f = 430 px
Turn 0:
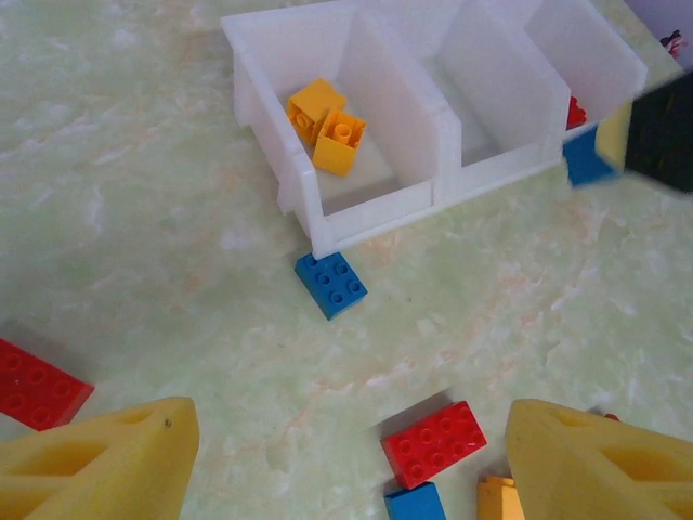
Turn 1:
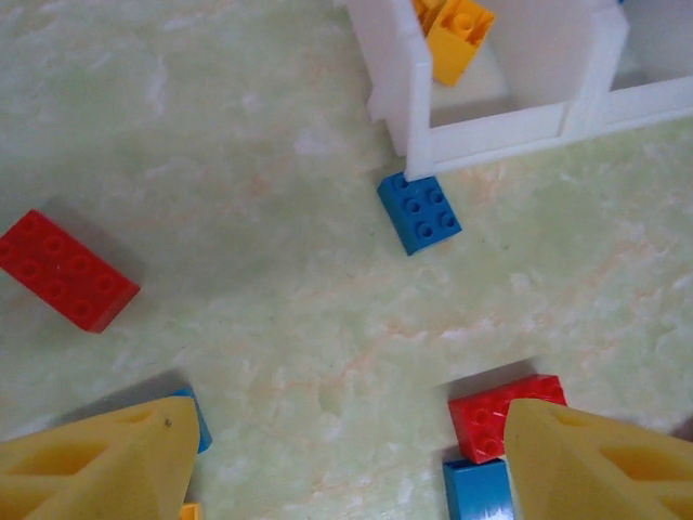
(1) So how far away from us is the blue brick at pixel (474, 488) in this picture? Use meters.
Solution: 0.229 meters
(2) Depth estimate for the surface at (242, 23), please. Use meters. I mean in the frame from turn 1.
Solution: 0.282 meters
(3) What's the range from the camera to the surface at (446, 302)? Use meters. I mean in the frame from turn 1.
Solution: 0.265 meters
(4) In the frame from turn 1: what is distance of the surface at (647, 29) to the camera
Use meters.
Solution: 0.323 meters
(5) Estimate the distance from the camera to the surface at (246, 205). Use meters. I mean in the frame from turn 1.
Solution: 0.256 meters
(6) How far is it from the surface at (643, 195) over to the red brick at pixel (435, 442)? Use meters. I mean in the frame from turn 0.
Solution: 0.357 meters
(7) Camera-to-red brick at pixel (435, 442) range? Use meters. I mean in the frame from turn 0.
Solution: 0.279 meters
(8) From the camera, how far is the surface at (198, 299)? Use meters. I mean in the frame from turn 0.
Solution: 0.301 meters
